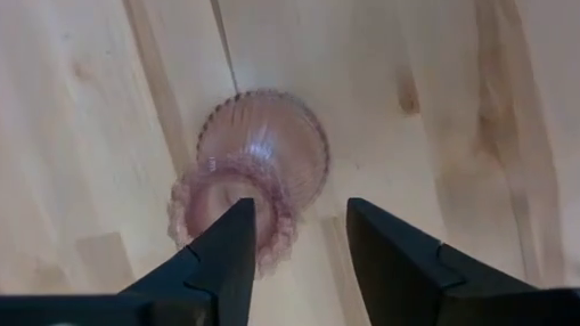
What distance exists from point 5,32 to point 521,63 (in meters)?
0.262

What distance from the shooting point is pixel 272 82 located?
186mm

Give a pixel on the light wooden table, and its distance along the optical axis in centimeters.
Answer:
(47, 100), 19.3 centimeters

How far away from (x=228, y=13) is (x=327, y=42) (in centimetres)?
5.1

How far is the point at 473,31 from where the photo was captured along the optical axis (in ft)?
0.582

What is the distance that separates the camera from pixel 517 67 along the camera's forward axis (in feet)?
0.592

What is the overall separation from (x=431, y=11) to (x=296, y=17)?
0.064 meters

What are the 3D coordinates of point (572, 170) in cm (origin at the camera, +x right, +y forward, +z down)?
(14.1, 19.0, 0.4)

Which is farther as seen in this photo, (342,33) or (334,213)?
(334,213)

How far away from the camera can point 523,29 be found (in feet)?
0.578

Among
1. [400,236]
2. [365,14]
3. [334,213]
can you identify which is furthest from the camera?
[334,213]

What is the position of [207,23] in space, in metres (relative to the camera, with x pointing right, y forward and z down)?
(-0.041, 0.181, -0.070)

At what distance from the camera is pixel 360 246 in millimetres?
96

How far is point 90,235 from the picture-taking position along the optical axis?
0.687 ft

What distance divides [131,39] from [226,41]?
49 mm

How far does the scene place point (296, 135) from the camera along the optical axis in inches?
7.13

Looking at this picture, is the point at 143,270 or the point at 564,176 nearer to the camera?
the point at 564,176

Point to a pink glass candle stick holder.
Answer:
(251, 174)

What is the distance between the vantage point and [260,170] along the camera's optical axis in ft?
0.377
